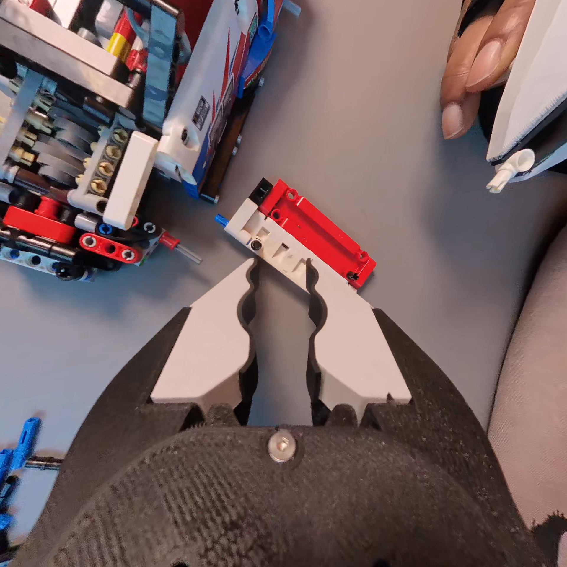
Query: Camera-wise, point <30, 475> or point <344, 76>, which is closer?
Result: point <30, 475>
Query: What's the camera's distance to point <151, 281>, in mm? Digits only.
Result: 139
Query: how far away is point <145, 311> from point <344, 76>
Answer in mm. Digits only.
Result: 207
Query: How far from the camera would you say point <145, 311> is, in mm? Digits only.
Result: 139
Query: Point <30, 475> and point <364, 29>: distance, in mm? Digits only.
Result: 346
